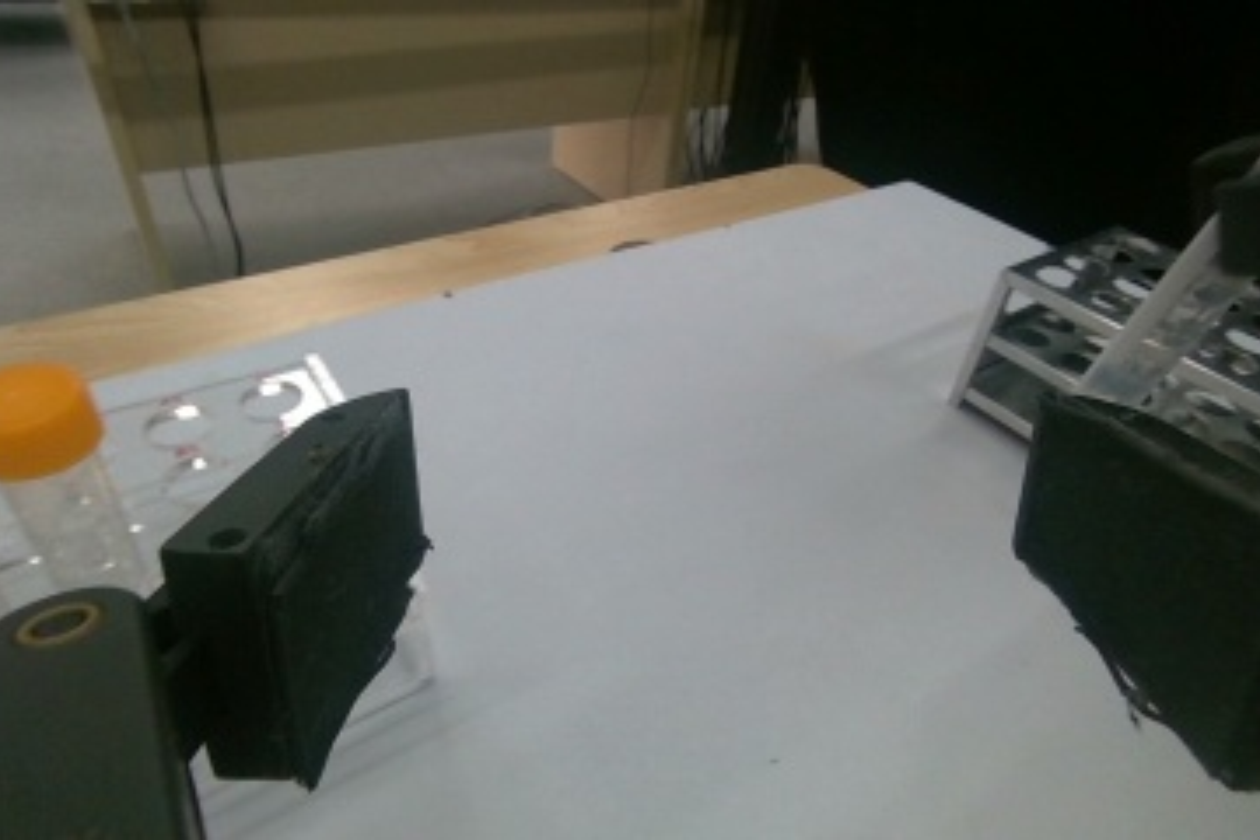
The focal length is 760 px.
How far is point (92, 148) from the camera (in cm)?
217.7
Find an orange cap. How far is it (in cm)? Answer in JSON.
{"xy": [26, 425], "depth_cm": 12.9}
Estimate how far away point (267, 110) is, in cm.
133.5
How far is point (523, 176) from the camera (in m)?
2.280
